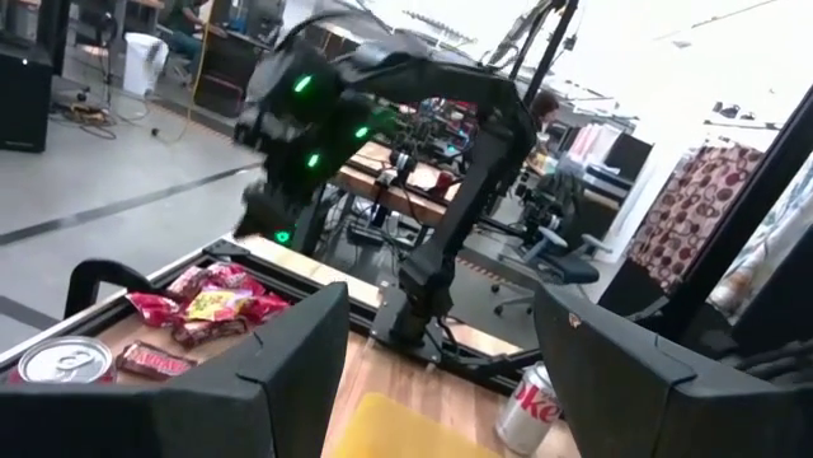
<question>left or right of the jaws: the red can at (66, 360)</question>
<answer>Left</answer>
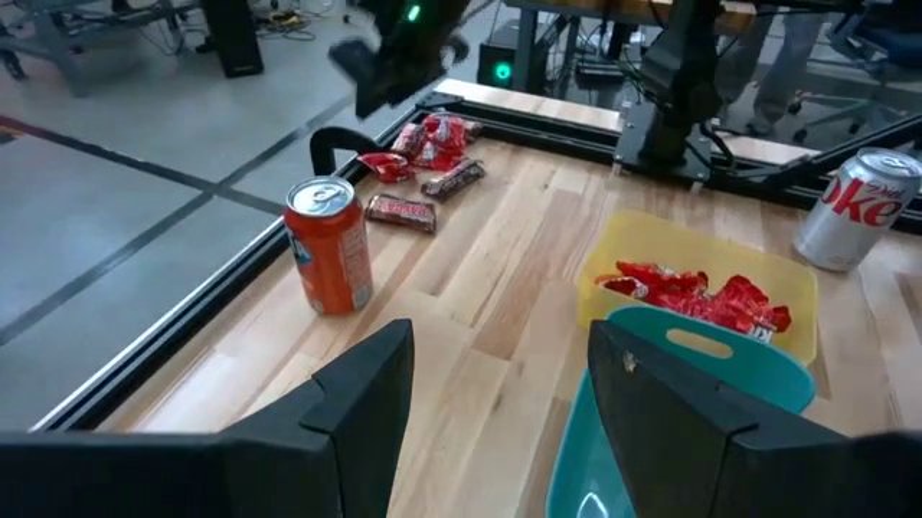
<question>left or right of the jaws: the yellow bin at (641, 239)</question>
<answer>Right</answer>
